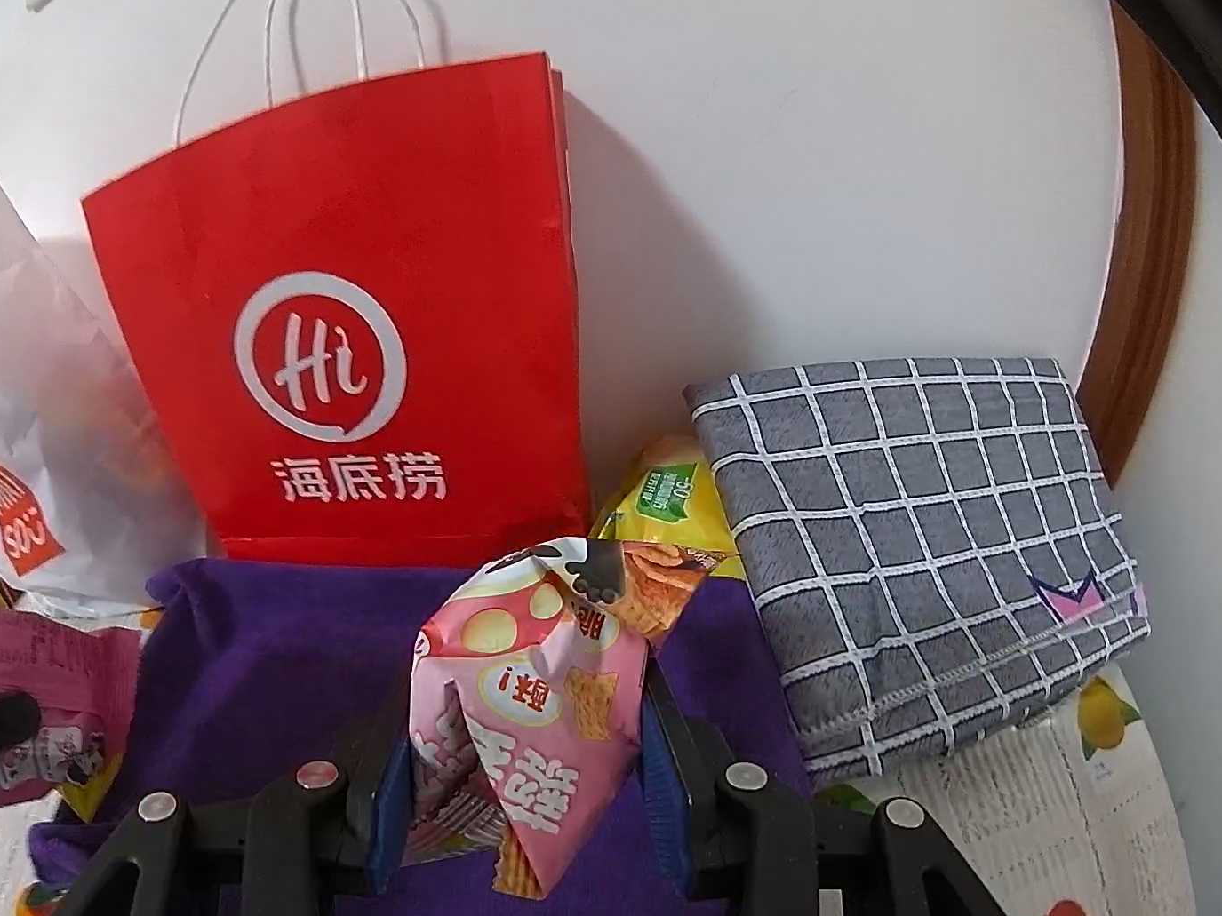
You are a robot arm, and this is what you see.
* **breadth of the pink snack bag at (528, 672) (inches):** 1.7
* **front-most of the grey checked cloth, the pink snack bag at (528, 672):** pink snack bag
